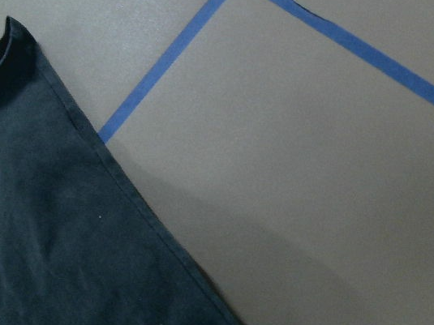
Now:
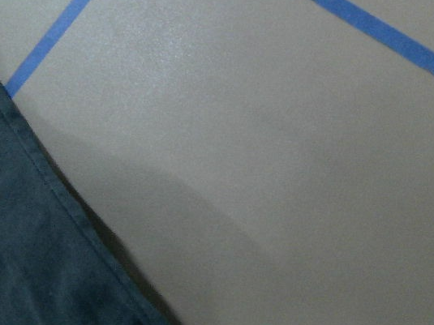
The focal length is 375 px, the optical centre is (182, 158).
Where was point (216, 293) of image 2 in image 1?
[296, 322]
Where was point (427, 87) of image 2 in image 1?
out of view
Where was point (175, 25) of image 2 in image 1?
[254, 85]
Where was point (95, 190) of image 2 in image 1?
[184, 229]
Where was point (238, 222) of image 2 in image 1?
[315, 261]
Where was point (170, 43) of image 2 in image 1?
[250, 101]
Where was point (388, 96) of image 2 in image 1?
out of view
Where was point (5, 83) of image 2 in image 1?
[98, 130]
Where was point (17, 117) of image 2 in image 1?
[114, 162]
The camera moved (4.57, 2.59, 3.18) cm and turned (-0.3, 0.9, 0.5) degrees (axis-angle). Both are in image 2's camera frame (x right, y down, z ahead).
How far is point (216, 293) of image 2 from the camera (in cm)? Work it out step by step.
In image 1: (296, 322)
Lens distortion: small
With the camera's turn undone = (296, 322) rotated by (0.3, -0.9, -0.5) degrees = (291, 318)
Disparity in x = 291 - 216 = 75 px
Pixels from centre = 291 - 182 = 109 px
Depth = (focal length × move right - pixels from centre × move ahead) / disparity = (375 × 4.57 - 109 × 3.18) / 75 = (1713.75 - 346.62) / 75 = 1367.13 / 75 = 18.2 cm
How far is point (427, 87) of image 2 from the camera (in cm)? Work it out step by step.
In image 1: out of view, so can't triangulate
Estimated depth ≈ 17.6 cm
